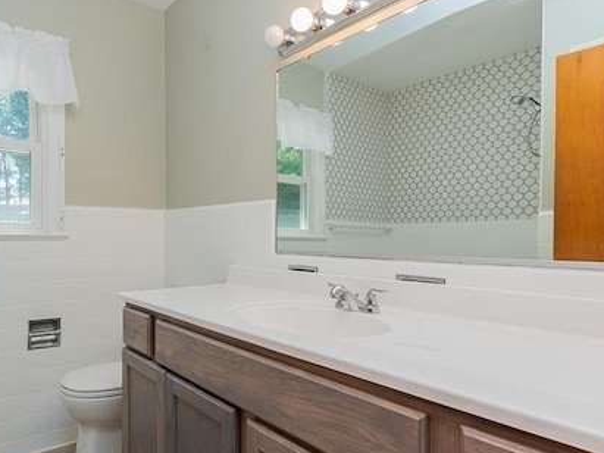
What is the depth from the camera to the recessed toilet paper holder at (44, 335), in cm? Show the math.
Edges: (27, 334), (61, 334)
Actual span parallel to the image plane ≈ 17.5 cm
Span in pixels = 61 - 27 = 34 px
Focal length ≈ 420 px
Depth = focal length * actual span / span in pixels = 420 * 17.5 / 34 = 216.2 cm
